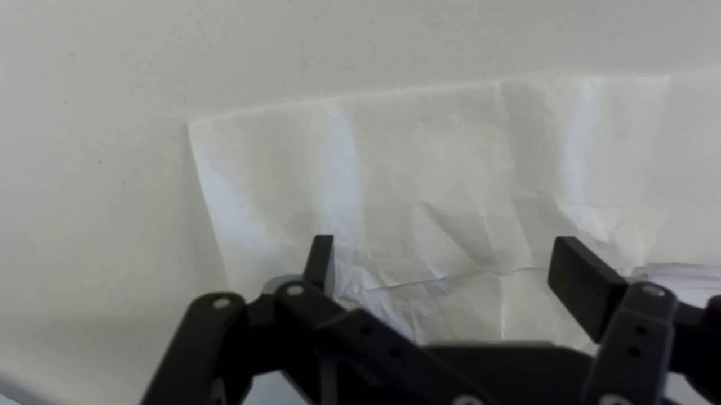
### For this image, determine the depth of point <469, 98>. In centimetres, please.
Point <469, 98> sits about 16.9 cm away.

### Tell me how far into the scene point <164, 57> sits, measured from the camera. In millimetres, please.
Depth: 157 mm.

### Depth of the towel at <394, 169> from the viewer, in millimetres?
It's about 171 mm away.

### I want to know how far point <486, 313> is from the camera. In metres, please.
It's 0.181 m away.

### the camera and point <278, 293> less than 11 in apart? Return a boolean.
true

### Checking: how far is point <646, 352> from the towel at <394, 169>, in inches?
roughly 4.2 in

